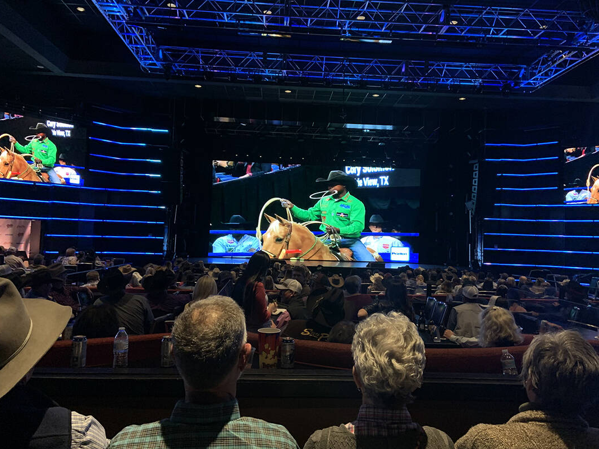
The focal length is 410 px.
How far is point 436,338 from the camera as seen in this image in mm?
3314

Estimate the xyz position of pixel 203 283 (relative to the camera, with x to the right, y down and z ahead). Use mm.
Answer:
(-827, 511, 3585)

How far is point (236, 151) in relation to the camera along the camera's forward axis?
14.5m

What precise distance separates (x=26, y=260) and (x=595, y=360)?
1235 centimetres

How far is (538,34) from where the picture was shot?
8.42 metres

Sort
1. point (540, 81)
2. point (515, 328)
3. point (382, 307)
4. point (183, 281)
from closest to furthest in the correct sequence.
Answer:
point (515, 328)
point (382, 307)
point (183, 281)
point (540, 81)

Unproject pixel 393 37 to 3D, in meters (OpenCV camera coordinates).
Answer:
(1.81, -3.60, 7.87)

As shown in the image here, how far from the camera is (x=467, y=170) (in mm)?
14083

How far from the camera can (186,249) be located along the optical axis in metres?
13.6

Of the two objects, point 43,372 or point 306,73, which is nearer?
point 43,372

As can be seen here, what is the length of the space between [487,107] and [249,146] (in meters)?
8.18

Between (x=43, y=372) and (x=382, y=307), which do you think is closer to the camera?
(x=43, y=372)

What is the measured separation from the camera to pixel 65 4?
9.50 metres

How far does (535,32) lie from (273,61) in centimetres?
645

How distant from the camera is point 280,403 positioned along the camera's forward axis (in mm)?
2039

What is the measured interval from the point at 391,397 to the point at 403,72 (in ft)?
33.0

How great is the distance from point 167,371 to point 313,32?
24.4 ft

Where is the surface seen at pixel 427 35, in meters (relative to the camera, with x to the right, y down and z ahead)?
(2.65, -3.90, 8.44)

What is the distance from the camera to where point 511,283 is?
7847 millimetres

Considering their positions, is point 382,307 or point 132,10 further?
point 132,10

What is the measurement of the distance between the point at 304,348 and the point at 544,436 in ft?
4.32

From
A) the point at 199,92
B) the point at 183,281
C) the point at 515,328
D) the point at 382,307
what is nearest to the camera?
the point at 515,328

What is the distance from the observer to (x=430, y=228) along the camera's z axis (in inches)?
567
